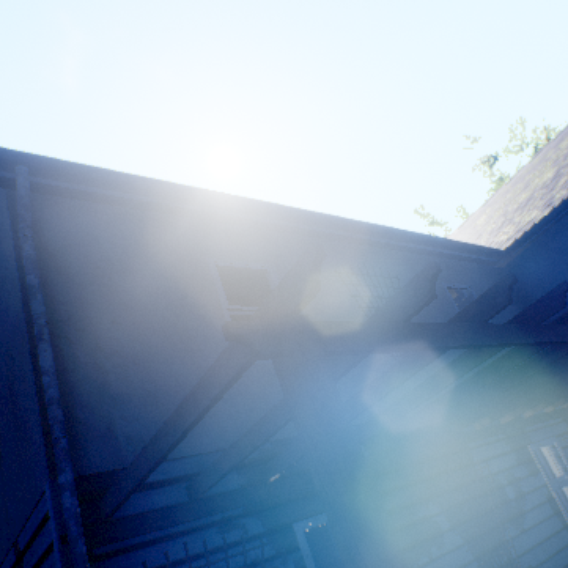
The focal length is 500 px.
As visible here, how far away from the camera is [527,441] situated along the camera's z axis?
802cm

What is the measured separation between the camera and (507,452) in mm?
7556

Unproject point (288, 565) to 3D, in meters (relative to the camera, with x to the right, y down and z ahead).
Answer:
(0.05, 2.80, 4.79)

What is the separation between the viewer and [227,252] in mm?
7157

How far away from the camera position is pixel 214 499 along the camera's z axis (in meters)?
4.84

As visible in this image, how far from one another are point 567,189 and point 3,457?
11251 millimetres

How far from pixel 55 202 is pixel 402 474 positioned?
5.24m

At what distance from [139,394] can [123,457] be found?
26.6 inches

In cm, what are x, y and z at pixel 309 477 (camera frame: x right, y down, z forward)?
(29, 217, 547)

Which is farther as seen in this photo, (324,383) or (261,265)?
(261,265)

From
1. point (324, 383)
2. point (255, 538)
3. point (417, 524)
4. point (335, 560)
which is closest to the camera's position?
point (324, 383)

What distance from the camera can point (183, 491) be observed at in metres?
4.81

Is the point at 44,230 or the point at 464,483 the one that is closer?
the point at 44,230

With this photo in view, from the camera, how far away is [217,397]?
2787mm

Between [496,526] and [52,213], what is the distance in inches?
271

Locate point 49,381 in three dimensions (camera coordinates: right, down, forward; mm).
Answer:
(-2029, 892, 4783)

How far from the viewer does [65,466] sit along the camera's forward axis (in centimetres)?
438

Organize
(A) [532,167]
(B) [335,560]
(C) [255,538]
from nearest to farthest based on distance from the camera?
(C) [255,538] < (B) [335,560] < (A) [532,167]

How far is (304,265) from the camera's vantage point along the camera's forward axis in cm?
217

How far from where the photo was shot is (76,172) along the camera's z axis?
6.14 meters

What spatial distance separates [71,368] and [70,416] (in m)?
0.49

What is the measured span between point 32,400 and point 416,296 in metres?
3.88
